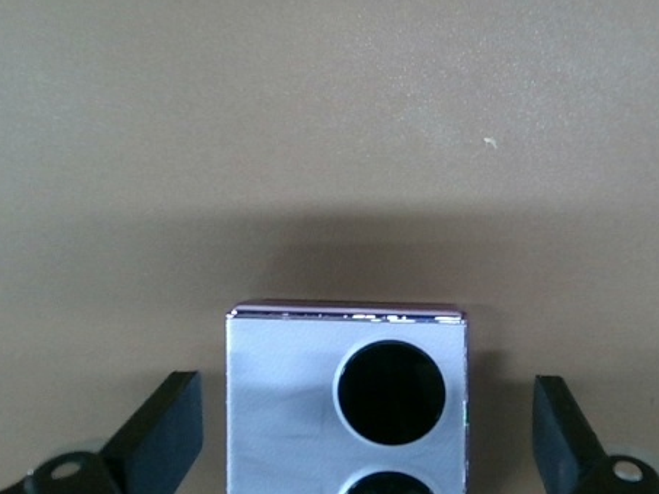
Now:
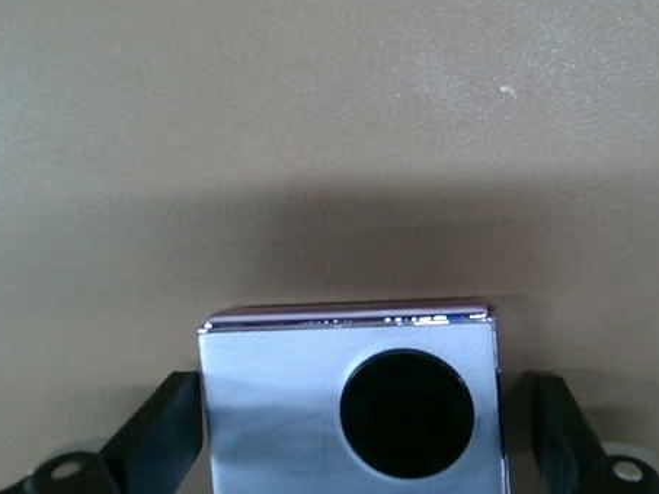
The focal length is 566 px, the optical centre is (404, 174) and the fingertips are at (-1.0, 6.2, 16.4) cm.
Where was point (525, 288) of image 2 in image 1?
[492, 300]
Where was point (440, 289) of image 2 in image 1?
[423, 297]
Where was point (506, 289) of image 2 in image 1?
[477, 300]
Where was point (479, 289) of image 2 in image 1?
[455, 298]
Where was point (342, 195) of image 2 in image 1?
[350, 214]
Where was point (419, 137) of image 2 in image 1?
[417, 172]
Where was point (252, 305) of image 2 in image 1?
[269, 299]
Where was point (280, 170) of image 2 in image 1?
[301, 190]
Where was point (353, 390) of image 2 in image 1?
[349, 372]
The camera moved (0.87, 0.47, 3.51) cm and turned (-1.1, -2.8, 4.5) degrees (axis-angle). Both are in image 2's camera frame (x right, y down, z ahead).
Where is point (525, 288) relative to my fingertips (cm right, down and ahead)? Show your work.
Same point in image 1: (492, 300)
Lens distortion: small
Without the rotation = (492, 300) rotated by (1.1, 2.8, -4.5) degrees = (529, 281)
Parallax in y = 281 - 288 = -7 px, too small to triangulate
Estimated depth ≈ 14.5 cm
Right of the camera = (x - centre x) · depth / focal length = (525 - 404) · 14.5 / 566 = 3.1 cm
Down from the camera = (y - centre y) · depth / focal length = (288 - 174) · 14.5 / 566 = 2.9 cm
From the fingertips = (right, down, depth) - fingertips = (3.1, 2.9, 14.5) - (-1.0, 6.2, 16.4) = (4.1, -3.3, -1.9) cm
Is that point where the fingertips would close? no
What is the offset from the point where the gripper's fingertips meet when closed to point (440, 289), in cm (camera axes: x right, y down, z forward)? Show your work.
Same point in image 1: (423, 297)
Lens distortion: small
Without the rotation = (423, 297) rotated by (1.1, 2.8, -4.5) degrees = (460, 283)
Parallax in x = 460 - 440 = 20 px
Pixels from centre = 460 - 404 = 56 px
Depth = (focal length · move right - pixels from centre · move ahead) / parallax = (566 · 0.87 - 56 · 3.51) / 20 = (492.42 - 196.56) / 20 = 295.86 / 20 = 14.8 cm
Right of the camera = (x - centre x) · depth / focal length = (440 - 404) · 14.8 / 566 = 0.9 cm
Down from the camera = (y - centre y) · depth / focal length = (289 - 174) · 14.8 / 566 = 3.0 cm
From the fingertips = (right, down, depth) - fingertips = (0.9, 3.0, 14.8) - (-1.0, 6.2, 16.4) = (1.9, -3.2, -1.6) cm
Is that point where the fingertips would close? no
